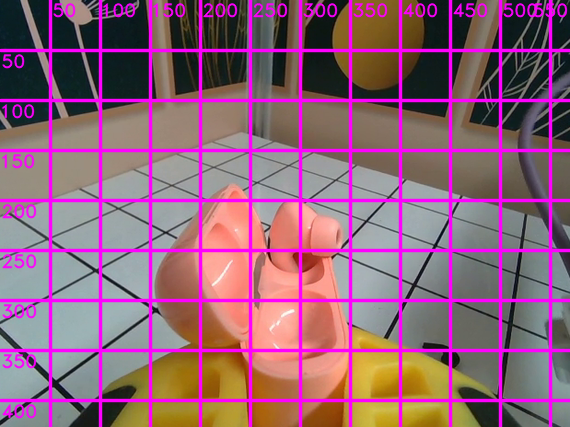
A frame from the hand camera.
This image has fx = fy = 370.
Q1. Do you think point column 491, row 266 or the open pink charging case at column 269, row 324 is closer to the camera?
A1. open pink charging case at column 269, row 324

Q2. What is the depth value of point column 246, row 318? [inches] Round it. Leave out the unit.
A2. 3

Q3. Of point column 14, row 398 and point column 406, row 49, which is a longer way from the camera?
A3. point column 406, row 49

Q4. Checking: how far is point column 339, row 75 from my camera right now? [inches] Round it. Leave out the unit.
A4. 29

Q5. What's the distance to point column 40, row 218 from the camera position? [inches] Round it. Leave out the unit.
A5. 19

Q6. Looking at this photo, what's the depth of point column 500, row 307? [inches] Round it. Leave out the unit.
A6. 15

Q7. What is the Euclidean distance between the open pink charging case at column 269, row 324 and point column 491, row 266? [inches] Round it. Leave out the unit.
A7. 18

